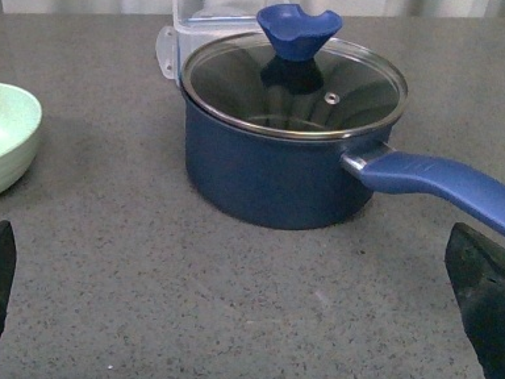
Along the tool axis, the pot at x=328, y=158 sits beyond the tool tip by 20.3 cm.
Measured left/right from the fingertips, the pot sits 8.8 cm right.
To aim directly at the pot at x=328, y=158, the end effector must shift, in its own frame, down.
